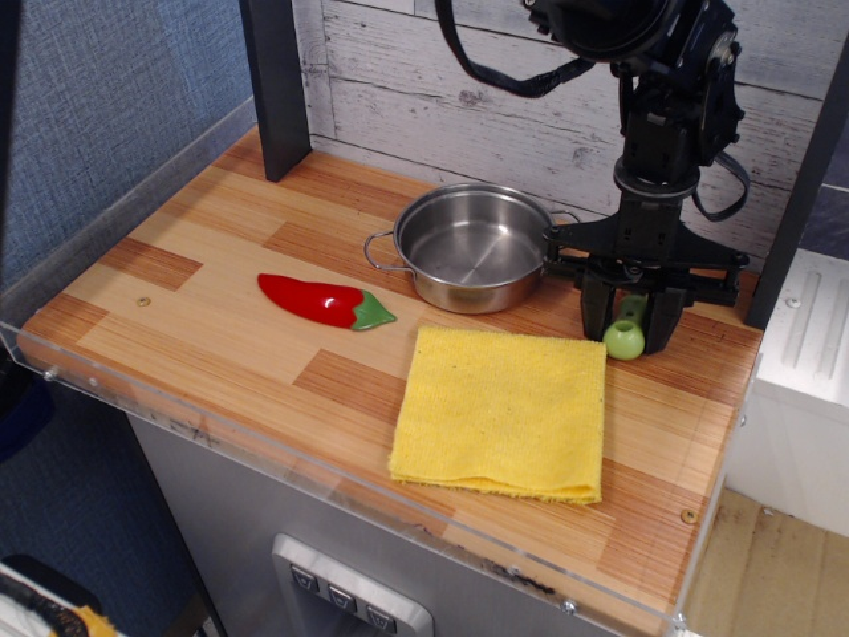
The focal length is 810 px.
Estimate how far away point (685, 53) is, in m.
0.314
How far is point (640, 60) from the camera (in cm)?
30.6
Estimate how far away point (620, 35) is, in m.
0.277
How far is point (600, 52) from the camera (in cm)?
28.6
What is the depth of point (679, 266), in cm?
41.1
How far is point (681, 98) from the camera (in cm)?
37.1
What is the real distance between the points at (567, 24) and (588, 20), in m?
0.008
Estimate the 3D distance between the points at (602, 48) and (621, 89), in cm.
8.5
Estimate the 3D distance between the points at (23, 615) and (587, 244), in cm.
30.0
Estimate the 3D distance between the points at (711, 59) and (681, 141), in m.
0.039
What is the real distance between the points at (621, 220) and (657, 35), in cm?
13.4
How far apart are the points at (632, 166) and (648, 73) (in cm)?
5.7
